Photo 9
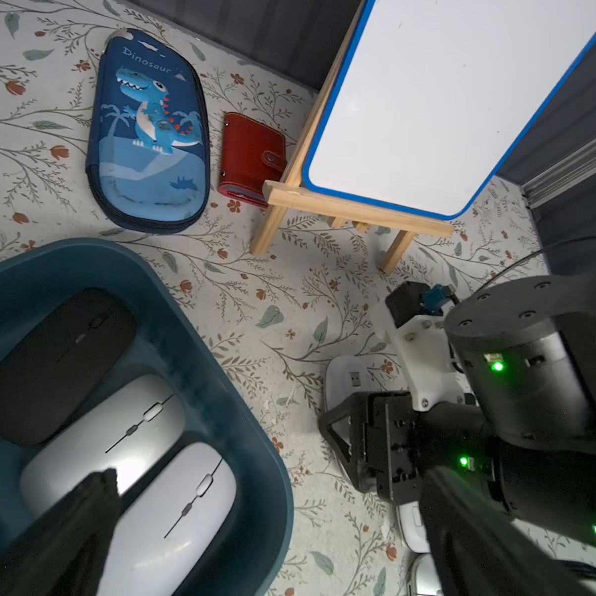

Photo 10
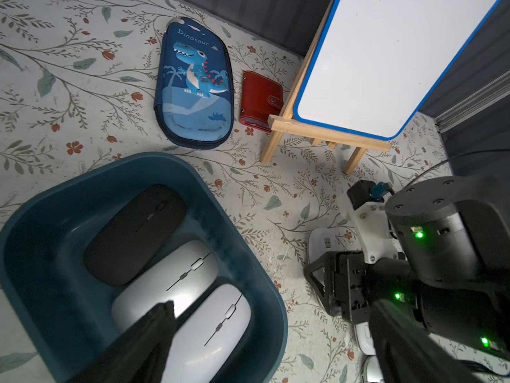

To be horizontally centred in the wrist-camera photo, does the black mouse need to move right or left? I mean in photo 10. right
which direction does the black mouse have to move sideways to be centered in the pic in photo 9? right
